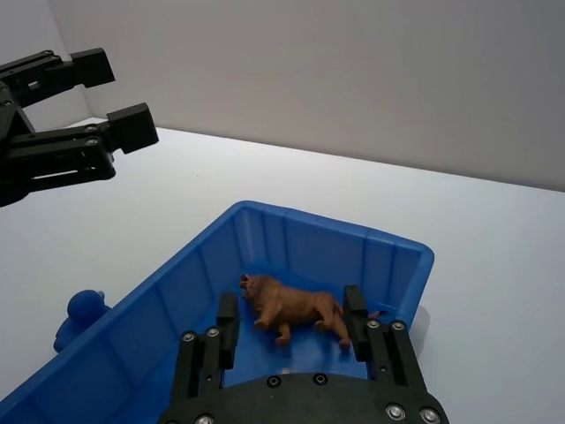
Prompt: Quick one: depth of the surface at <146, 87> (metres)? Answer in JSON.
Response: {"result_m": 0.694}

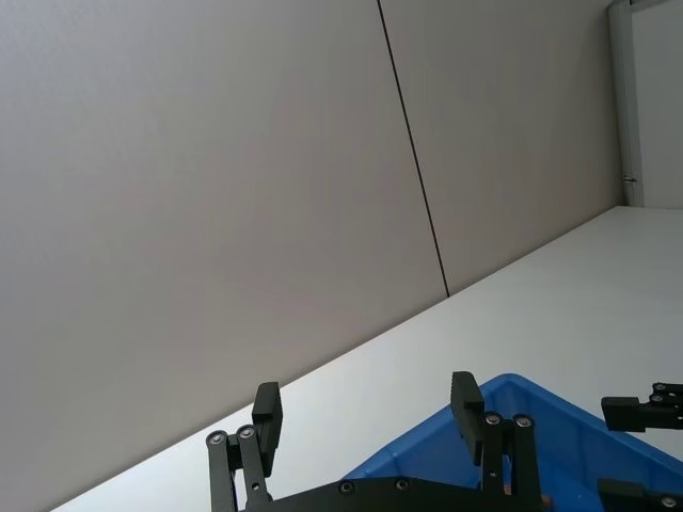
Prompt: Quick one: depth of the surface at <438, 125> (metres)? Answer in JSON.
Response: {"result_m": 0.599}

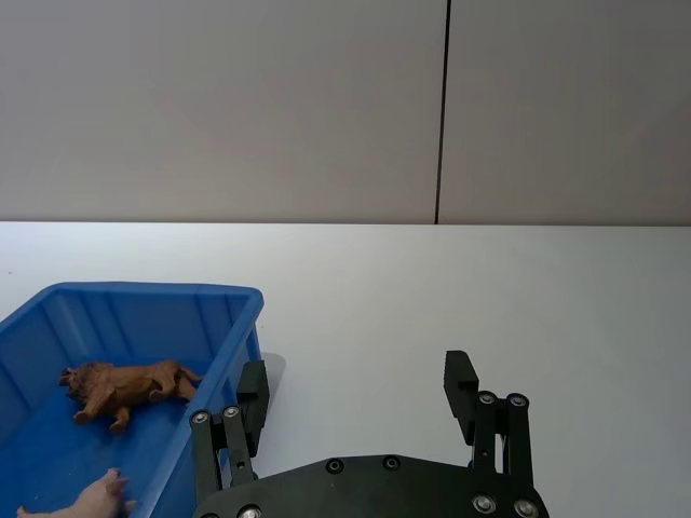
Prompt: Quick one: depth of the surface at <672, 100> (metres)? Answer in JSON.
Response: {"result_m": 0.442}

